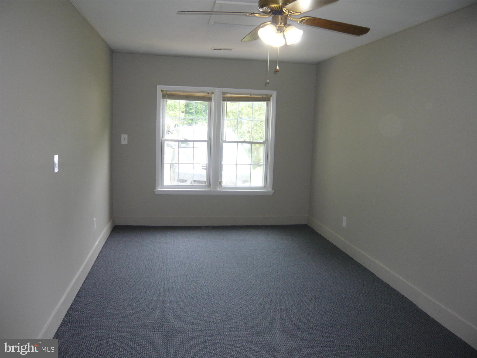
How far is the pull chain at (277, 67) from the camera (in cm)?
238.6
